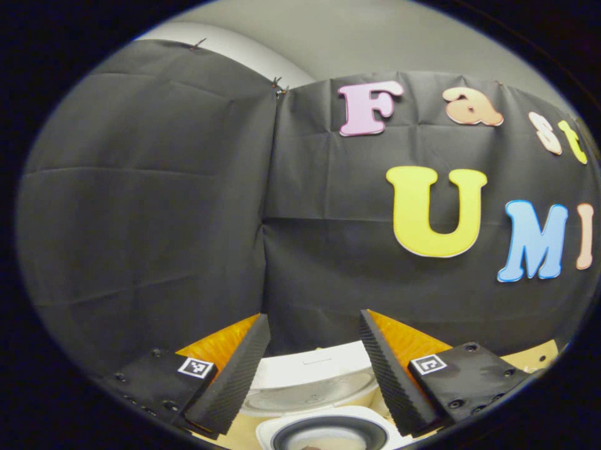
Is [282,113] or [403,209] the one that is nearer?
[403,209]

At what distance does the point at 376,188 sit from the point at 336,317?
1.908 ft

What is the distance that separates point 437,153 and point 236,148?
81.3 centimetres

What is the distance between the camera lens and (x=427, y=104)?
553mm

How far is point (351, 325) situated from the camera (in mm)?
668

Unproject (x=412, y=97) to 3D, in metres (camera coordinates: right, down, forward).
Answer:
(0.469, -0.627, 0.588)

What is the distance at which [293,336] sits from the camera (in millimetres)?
802

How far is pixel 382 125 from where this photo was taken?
2.186ft

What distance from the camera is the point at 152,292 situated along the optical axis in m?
0.49

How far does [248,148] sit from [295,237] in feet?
1.70

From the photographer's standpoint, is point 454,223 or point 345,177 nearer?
point 454,223

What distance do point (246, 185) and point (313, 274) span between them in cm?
52.5

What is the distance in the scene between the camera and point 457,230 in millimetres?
495

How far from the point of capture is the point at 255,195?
35.89 inches

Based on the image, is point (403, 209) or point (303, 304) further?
point (303, 304)

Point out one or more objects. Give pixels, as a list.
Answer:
- square black-and-white fiducial tag (196, 366)
- flat black mounting plate (466, 375)

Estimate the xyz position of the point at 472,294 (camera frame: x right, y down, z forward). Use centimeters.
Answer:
(58.4, 26.8, 45.0)

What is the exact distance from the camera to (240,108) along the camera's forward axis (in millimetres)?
775
